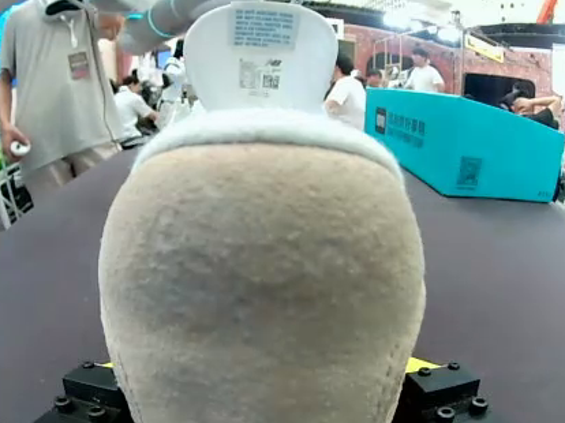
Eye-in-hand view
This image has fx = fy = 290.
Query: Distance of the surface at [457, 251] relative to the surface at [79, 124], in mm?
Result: Roughly 1020 mm.
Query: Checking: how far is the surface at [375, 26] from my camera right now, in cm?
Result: 471.3 cm, roughly.
